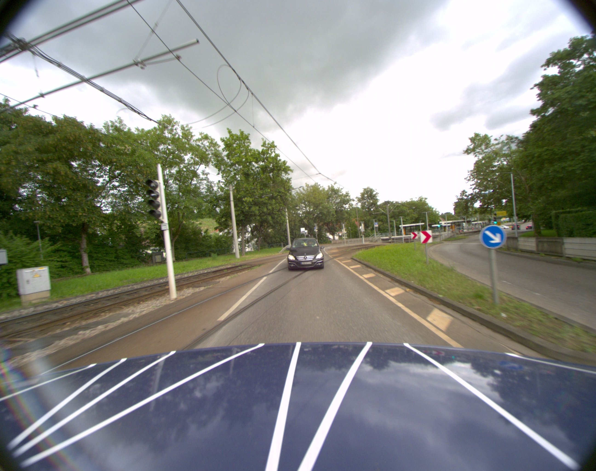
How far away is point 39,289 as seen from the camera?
7.23 metres

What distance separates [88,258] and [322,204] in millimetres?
34434

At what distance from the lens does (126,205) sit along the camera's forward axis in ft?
51.0

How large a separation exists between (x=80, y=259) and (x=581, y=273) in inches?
1152

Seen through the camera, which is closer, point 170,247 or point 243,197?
point 243,197

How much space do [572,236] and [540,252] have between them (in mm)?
6659

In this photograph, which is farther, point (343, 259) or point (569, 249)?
point (343, 259)

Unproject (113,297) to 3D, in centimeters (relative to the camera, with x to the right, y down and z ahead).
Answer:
(-735, 234, 827)

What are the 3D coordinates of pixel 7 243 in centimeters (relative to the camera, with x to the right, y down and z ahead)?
(-1186, 24, 851)

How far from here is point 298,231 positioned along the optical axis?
133 ft

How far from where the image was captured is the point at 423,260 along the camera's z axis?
1197 centimetres

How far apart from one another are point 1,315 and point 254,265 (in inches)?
417

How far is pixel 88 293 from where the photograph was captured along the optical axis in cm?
872

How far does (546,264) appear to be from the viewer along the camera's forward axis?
9828 mm

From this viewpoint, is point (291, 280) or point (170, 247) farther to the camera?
point (170, 247)

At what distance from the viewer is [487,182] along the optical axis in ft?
88.6

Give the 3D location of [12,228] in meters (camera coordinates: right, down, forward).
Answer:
(-19.07, -0.64, 13.94)

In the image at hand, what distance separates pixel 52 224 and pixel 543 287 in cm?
2379

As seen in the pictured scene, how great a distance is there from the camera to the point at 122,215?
49.8ft

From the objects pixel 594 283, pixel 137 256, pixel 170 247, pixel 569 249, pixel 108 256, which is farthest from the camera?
pixel 170 247

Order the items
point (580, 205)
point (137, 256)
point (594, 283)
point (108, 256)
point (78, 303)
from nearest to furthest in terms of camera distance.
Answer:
point (594, 283)
point (78, 303)
point (580, 205)
point (108, 256)
point (137, 256)

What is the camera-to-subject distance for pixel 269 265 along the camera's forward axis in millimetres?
13996

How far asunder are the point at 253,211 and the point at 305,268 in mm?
12844
